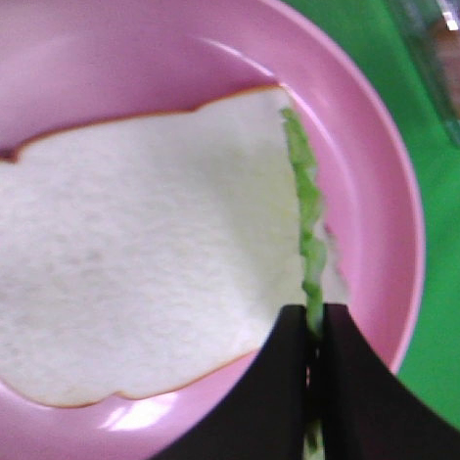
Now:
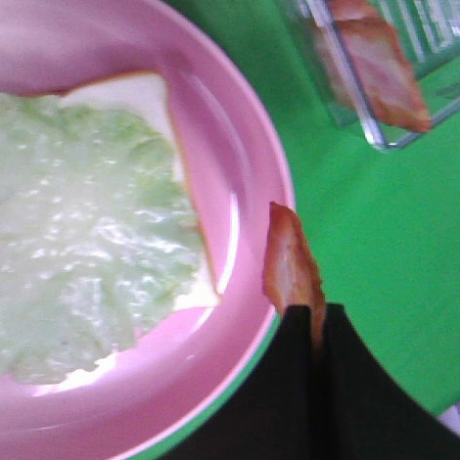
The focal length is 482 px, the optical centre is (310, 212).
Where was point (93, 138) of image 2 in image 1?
[221, 153]
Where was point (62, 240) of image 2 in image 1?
[186, 262]
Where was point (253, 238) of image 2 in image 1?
[375, 265]
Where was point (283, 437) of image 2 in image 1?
on the gripper
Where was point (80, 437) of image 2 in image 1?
out of view
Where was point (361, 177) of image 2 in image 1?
out of view
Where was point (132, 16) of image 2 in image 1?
[260, 28]
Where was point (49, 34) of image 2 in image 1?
[178, 52]
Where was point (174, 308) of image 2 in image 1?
hidden
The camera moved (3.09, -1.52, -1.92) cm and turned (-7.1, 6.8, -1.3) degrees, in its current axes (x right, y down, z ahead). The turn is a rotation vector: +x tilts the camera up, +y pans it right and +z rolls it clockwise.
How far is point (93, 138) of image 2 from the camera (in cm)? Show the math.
In image 1: (221, 153)
Lens distortion: small
Corrected for the turn = (221, 153) rotated by (7.1, -6.8, 1.3) degrees = (159, 85)
Disparity in x = 159 - 93 = 66 px
Pixels from centre = 159 - 310 = -151 px
Depth = (focal length · move right - pixels from centre · move ahead) / disparity = (482 · 3.09 - (-151) · (-1.92)) / 66 = (1489.38 - 289.92) / 66 = 1199.46 / 66 = 18.2 cm
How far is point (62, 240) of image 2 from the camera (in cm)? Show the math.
In image 1: (186, 262)
Lens distortion: small
Corrected for the turn = (186, 262) rotated by (7.1, -6.8, 1.3) degrees = (123, 199)
Disparity in x = 123 - 62 = 61 px
Pixels from centre = 123 - 310 = -187 px
Depth = (focal length · move right - pixels from centre · move ahead) / disparity = (482 · 3.09 - (-187) · (-1.92)) / 61 = (1489.38 - 359.04) / 61 = 1130.34 / 61 = 18.5 cm
